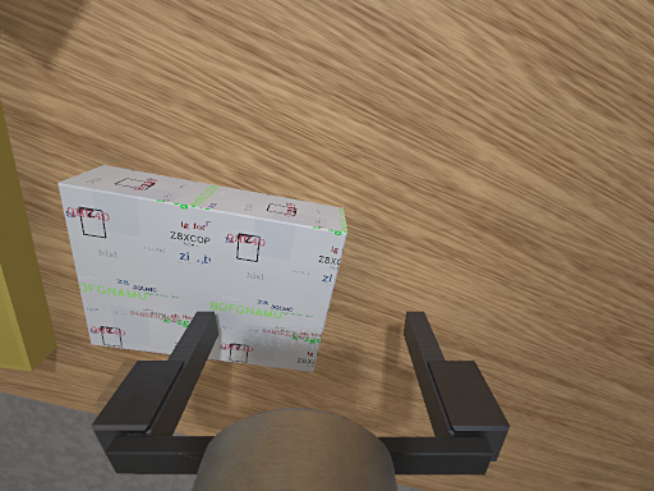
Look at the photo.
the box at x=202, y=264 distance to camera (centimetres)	15.6
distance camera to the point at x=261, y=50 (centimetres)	14.4
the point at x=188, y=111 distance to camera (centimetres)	15.5
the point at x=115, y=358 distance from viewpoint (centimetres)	23.3
